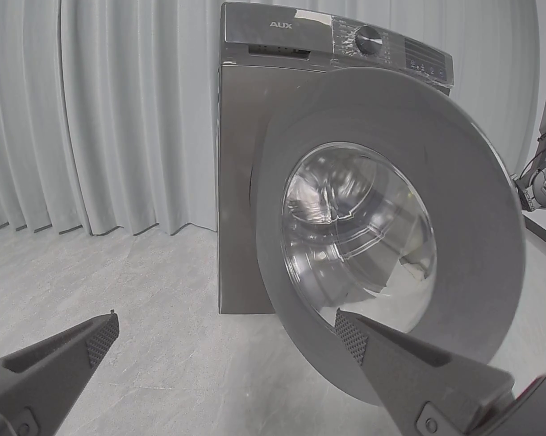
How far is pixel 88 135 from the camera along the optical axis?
0.748 metres

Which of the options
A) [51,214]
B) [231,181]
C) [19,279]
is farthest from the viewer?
[51,214]

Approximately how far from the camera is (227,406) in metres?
0.489

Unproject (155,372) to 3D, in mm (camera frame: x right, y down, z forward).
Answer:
(-299, 434, 520)

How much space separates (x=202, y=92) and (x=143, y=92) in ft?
0.825

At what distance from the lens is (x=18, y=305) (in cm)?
50.9

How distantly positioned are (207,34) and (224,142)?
0.594 metres

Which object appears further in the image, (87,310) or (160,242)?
(160,242)

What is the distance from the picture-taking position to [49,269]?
0.698 m

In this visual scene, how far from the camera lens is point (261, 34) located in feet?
1.145

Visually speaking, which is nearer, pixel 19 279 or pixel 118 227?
pixel 19 279

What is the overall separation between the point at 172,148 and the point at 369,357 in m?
0.988

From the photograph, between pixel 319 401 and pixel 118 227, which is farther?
pixel 118 227

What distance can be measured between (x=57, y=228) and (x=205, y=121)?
3.124 feet

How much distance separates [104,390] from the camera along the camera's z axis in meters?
0.426

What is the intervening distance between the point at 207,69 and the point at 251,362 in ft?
3.301

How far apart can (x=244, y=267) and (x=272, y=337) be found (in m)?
0.263

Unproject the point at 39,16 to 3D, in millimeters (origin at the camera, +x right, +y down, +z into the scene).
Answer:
(-889, -818, 410)

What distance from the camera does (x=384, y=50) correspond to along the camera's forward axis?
0.412 m

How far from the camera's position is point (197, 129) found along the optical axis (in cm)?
87.4

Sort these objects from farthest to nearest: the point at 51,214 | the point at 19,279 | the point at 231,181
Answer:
the point at 51,214, the point at 19,279, the point at 231,181

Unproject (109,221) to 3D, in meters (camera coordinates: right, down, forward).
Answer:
(-0.806, 0.030, 0.978)

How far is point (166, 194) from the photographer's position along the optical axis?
3.124ft
